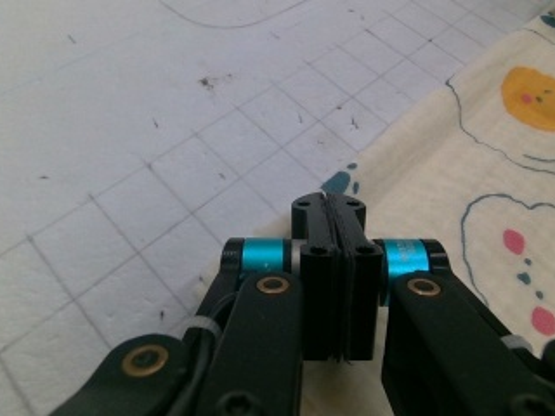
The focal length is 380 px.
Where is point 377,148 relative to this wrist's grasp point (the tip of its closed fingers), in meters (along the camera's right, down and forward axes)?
(0.024, -0.029, 0.023)

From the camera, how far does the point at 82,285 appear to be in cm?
10.5

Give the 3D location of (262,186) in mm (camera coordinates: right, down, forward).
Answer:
(-5, -7, 126)

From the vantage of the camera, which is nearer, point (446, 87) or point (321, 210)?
point (321, 210)

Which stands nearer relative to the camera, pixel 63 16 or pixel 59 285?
pixel 59 285

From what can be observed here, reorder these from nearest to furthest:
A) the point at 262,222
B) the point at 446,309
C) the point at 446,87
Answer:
1. the point at 446,309
2. the point at 262,222
3. the point at 446,87

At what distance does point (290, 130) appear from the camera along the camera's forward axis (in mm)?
139

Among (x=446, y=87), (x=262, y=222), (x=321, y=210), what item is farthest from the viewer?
(x=446, y=87)

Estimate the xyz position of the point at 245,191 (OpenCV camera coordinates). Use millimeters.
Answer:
(-10, -5, 124)

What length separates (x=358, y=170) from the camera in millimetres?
128

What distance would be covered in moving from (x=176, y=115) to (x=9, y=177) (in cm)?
5.6

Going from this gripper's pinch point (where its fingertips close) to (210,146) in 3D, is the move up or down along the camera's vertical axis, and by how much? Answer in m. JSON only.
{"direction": "up", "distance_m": 0.029}

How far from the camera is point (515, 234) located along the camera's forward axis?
0.126m

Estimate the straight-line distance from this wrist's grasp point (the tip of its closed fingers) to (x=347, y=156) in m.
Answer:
0.036

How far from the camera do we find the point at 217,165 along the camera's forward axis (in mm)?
128

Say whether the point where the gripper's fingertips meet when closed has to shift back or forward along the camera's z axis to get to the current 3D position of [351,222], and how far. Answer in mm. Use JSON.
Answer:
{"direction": "back", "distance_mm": 29}

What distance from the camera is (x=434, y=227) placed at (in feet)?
0.395

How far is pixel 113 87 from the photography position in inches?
5.56

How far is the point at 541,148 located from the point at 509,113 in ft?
0.064

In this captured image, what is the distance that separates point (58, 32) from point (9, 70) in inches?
1.02

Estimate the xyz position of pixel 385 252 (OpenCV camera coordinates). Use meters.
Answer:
(0.023, 0.009, 0.078)

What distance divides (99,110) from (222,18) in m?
0.071

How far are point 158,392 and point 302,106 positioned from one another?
0.117 meters

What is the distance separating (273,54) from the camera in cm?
15.9

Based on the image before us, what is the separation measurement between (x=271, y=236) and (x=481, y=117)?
10.4cm

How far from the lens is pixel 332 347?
0.078m
